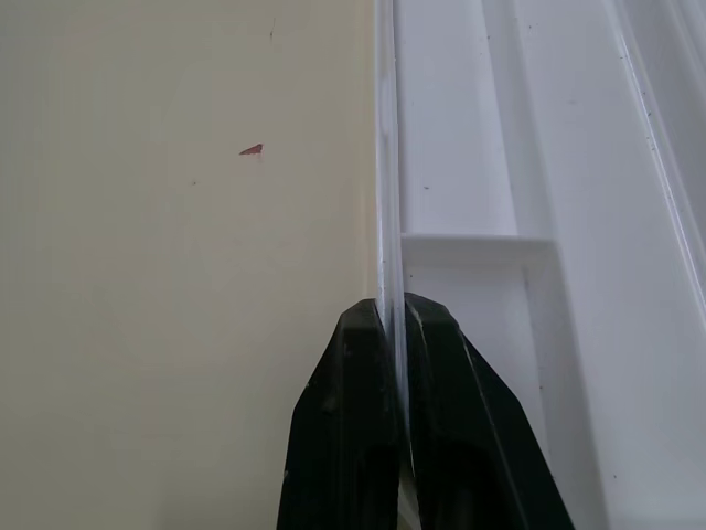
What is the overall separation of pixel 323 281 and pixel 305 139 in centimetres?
4.2

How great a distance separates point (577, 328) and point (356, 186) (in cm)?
6.4

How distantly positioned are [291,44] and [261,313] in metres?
0.09

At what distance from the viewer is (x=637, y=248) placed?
0.359ft

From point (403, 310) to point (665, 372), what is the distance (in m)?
0.07

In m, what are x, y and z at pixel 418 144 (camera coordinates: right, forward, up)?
(0.019, 0.120, 0.034)

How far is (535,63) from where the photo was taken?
0.431 feet

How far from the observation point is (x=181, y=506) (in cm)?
8.5

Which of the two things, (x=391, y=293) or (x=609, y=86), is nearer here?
(x=391, y=293)

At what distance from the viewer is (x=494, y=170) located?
0.12m

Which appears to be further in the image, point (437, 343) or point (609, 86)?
point (609, 86)

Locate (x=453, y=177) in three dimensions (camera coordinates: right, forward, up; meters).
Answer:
(0.028, 0.117, 0.024)

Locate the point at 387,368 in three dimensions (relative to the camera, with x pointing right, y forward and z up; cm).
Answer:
(0.6, 6.9, -1.6)

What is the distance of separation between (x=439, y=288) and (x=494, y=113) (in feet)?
0.19

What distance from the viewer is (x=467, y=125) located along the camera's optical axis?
4.84 inches

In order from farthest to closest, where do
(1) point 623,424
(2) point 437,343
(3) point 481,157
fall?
(3) point 481,157, (1) point 623,424, (2) point 437,343

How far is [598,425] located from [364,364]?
0.06 meters

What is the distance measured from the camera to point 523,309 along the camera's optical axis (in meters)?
0.10

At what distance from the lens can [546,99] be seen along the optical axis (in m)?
0.13

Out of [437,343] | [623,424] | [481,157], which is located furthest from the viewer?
[481,157]

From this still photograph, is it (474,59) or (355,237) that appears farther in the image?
(474,59)

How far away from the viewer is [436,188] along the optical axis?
115 mm

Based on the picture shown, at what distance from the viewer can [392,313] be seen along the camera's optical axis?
8.5cm
